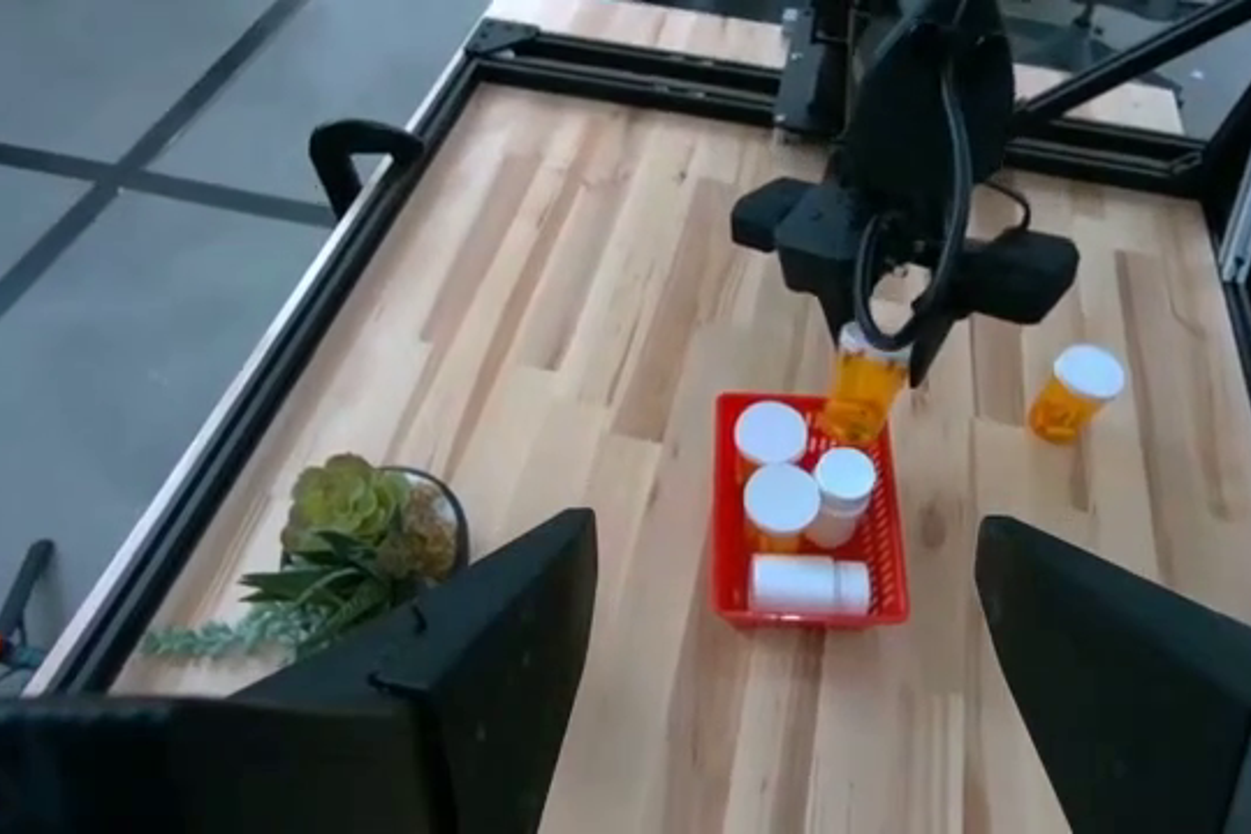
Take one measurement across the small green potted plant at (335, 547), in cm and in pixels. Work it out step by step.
True span ~ 20.1 cm
Endpoints: (146, 652), (446, 486)
Span in pixels = sqrt((446 - 146)**2 + (652 - 486)**2) = 343 px
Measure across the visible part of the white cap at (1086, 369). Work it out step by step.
True span ~ 4.6 cm
Endpoints: (1058, 360), (1124, 382)
Span in pixels = sqrt((1124 - 1058)**2 + (382 - 360)**2) = 70 px
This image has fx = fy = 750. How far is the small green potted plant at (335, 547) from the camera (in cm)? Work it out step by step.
Distance = focal length * true span / span in pixels = 750 * 20.1 / 343 = 44.0 cm
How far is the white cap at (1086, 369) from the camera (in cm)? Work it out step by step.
Distance = focal length * true span / span in pixels = 750 * 4.6 / 70 = 49.3 cm
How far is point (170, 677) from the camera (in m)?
0.43
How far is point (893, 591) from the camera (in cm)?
44.3
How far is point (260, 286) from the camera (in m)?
1.72
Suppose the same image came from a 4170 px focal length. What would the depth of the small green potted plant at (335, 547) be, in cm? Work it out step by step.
Distance = focal length * true span / span in pixels = 4170 * 20.1 / 343 = 244.4 cm
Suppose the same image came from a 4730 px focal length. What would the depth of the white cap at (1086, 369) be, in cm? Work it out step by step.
Distance = focal length * true span / span in pixels = 4730 * 4.6 / 70 = 310.8 cm
